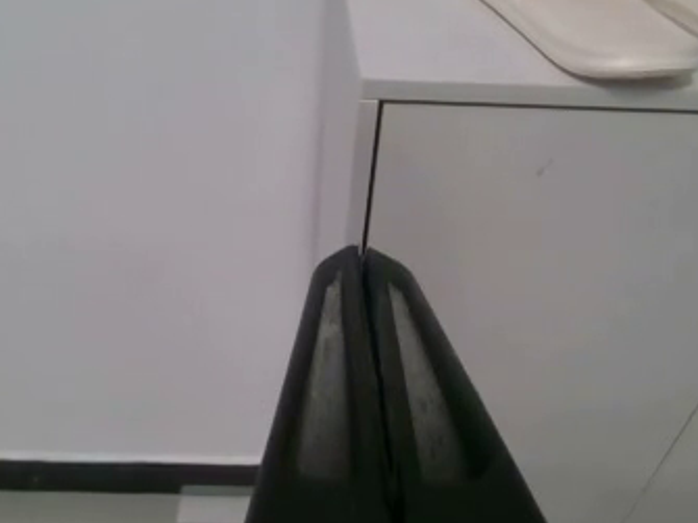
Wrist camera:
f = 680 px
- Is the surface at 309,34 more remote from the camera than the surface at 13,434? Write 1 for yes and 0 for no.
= 0
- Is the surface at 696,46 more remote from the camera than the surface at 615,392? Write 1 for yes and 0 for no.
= 0
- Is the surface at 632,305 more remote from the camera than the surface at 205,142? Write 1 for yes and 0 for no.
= 0
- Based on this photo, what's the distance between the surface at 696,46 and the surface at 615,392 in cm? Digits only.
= 25.1
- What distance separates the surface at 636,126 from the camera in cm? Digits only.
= 36.8
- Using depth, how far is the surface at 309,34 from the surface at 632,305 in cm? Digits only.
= 36.4
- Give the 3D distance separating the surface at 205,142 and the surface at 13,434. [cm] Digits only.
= 54.5
